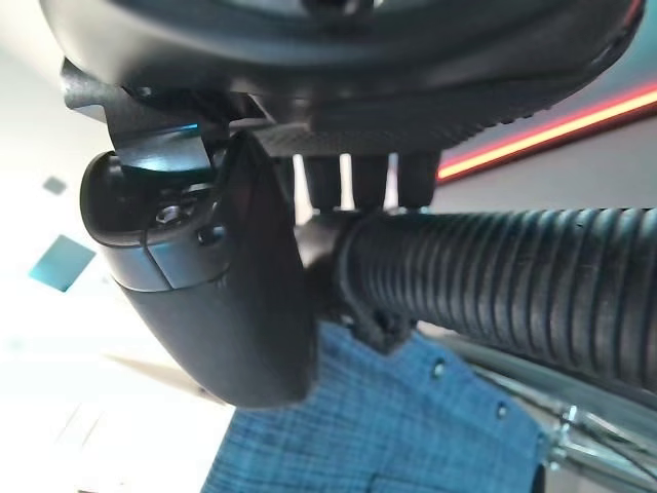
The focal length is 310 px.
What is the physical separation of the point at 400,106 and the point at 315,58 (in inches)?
0.68

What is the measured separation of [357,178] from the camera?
0.103 meters

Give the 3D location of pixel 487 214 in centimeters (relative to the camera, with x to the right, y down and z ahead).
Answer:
(3.5, -0.9, 6.9)

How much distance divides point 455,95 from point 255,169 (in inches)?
1.51

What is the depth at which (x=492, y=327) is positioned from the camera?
6.2cm

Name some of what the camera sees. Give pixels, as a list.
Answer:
- ribbed rubber grip (504, 283)

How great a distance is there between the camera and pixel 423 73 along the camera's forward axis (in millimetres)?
47

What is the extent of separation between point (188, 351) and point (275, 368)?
0.020 meters

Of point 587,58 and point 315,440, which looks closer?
point 587,58

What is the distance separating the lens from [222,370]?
0.232 feet

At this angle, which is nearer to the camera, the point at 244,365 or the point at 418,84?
the point at 418,84

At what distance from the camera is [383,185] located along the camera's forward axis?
10.5 cm

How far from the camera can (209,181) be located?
0.056 m

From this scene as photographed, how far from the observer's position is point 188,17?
3.8 cm

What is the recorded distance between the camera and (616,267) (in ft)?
0.160

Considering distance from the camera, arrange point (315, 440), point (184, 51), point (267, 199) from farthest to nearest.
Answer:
point (315, 440)
point (267, 199)
point (184, 51)

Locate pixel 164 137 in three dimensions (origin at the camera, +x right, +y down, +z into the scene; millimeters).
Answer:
(-27, -20, 52)

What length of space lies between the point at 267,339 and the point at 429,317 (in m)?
0.037
